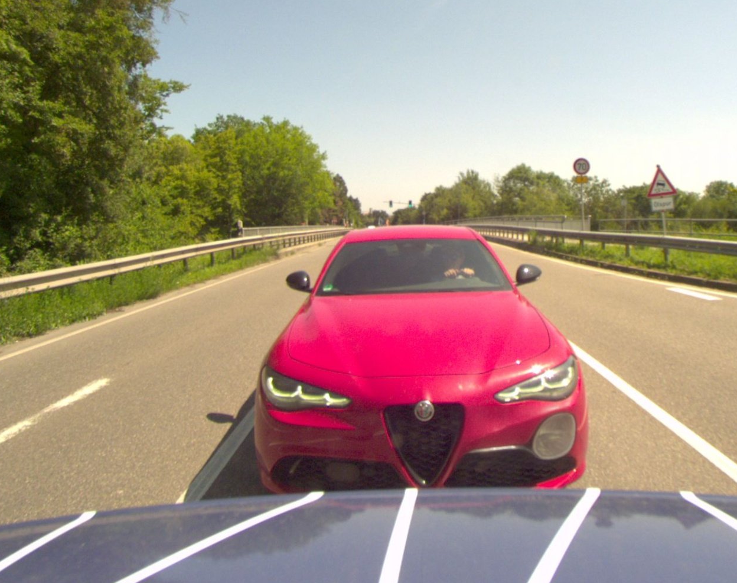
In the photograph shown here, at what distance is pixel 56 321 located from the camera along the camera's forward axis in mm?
8650

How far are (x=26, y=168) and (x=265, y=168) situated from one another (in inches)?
2111

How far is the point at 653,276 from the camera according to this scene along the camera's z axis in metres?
12.1

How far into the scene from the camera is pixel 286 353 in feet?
11.0

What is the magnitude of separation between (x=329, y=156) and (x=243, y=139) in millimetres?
15624

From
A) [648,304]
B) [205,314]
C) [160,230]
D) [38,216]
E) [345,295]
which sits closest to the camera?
[345,295]

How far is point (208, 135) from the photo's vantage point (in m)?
67.8

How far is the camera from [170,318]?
32.4ft

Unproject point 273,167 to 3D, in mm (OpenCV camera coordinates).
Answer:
(-11567, -15666, 66875)

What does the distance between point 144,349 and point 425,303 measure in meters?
4.54

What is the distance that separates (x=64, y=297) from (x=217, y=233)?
164ft

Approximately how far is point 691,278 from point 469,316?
964cm

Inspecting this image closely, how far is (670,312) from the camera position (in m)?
8.36

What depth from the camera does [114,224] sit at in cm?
1583

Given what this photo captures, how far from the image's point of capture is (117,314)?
10.3 meters

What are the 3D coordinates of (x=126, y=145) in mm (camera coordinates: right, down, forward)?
(-6285, -3903, 14352)

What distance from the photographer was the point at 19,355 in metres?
7.66

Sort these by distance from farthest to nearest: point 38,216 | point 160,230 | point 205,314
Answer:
point 160,230, point 38,216, point 205,314

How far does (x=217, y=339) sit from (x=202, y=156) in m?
55.9

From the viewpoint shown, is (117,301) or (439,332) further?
(117,301)

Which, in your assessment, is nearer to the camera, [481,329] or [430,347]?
[430,347]

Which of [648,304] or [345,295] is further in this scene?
[648,304]

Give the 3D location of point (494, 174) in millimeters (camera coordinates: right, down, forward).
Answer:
(18177, -16697, 73563)
